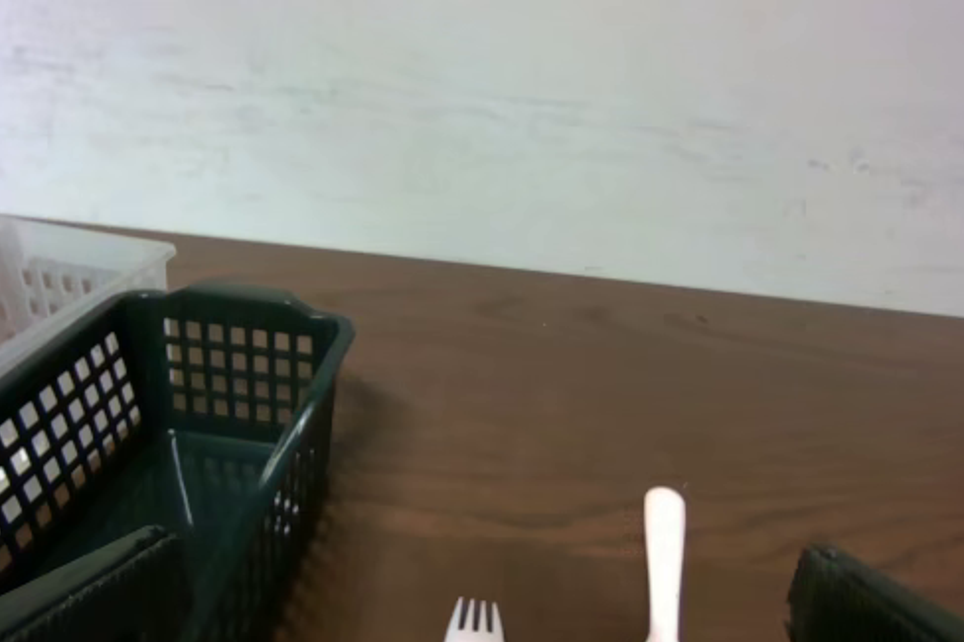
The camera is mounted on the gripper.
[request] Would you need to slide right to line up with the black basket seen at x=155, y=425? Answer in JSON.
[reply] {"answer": false}
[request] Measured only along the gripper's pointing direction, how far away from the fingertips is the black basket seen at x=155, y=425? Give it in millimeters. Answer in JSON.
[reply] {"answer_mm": 231}
